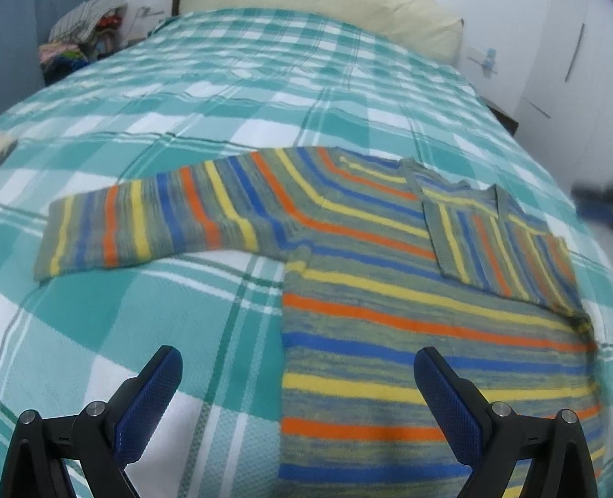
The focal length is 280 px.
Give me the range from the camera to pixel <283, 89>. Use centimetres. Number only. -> 41.6
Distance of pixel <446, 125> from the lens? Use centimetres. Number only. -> 45.6
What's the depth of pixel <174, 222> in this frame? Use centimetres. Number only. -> 17.9
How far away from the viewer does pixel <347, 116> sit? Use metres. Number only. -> 0.362
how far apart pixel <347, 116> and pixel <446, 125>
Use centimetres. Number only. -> 23.8
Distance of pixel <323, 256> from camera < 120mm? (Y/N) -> N
